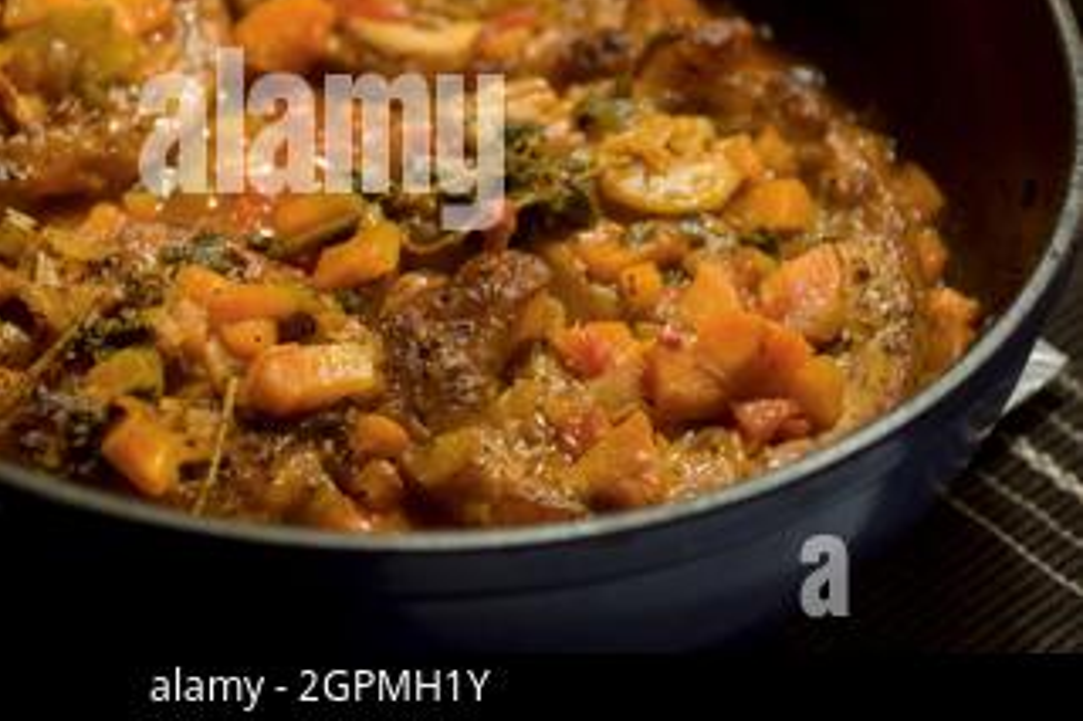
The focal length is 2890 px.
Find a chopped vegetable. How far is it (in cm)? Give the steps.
Pixel: (309, 377)
Edges: (245, 390), (377, 363)
Span in pixels = √((377 − 245)² + (390 − 363)²) = 135 px
True span ≈ 2.5 cm
Depth = focal length × true span ÷ span in pixels = 2890 × 2.5 ÷ 135 = 53.5 cm
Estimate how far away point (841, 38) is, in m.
0.653
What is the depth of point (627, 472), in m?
0.535
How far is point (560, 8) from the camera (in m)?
0.639
